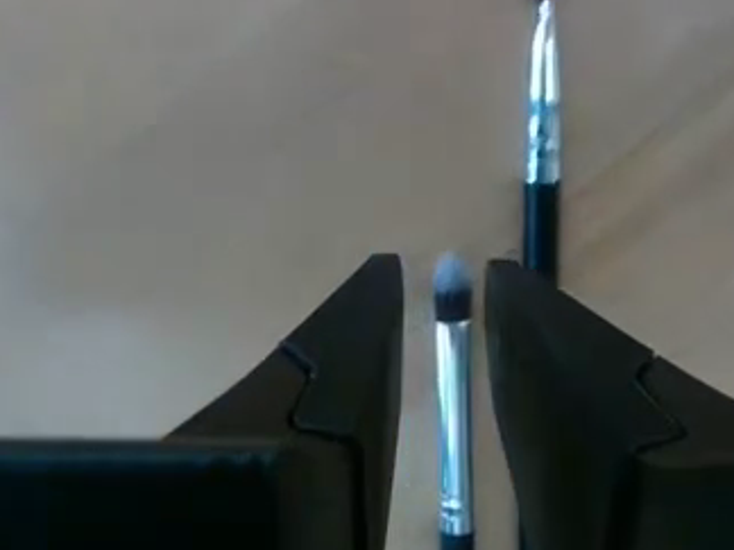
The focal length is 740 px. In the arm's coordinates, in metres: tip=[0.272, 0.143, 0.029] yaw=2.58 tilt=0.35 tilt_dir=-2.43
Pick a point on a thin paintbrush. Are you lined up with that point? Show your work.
Thin paintbrush: pixel (447, 408)
Where the gripper would land: (422, 280)
Offset right in the image ≈ 0.005 m
Offset up in the image ≈ -0.024 m
Image right, in the arm's axes = (cos(yaw), sin(yaw)) = (cos(2.58), sin(2.58)) = (-0.846, 0.533)
Image up, in the arm's axes = (-sin(yaw), cos(yaw)) = (-0.533, -0.846)
Move = offset right × image right + offset up × image up = 0.005 × (-0.846, 0.533) + (-0.024) × (-0.533, -0.846) = (0.009, 0.023) m
New position = tip + move = (0.272, 0.143) + (0.009, 0.023) = (0.281, 0.166) m
Length of the move = √(0.009² + 0.023²) = 0.025 m
Lined up (within 0.02 m)? 0.025 ≥ 0.02, so no
